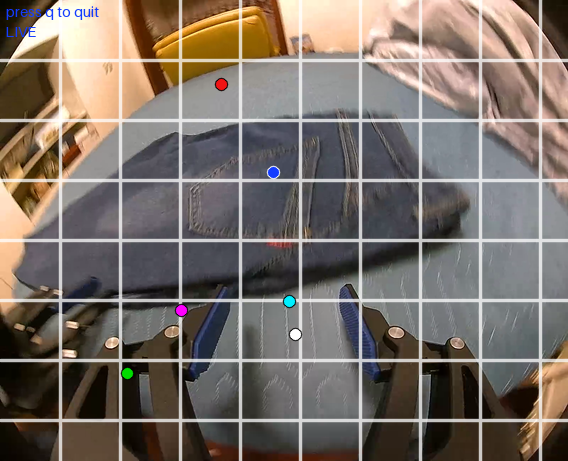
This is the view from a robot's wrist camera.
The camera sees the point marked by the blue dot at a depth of 22.6 centimetres.
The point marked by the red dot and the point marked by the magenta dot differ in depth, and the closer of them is the point marked by the magenta dot.
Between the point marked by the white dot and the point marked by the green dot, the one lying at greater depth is the point marked by the white dot.
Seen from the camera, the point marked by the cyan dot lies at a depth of 15.3 centimetres.
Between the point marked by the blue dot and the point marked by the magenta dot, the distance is 16.2 centimetres.
